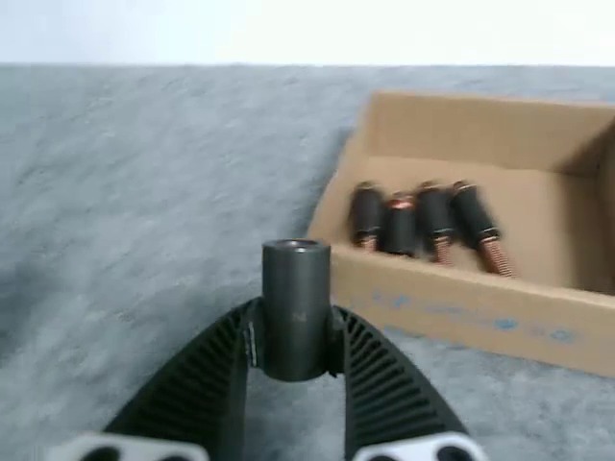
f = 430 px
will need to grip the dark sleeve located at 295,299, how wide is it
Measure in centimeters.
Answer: About 1.9 centimeters
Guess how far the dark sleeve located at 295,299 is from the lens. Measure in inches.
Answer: About 4.6 inches
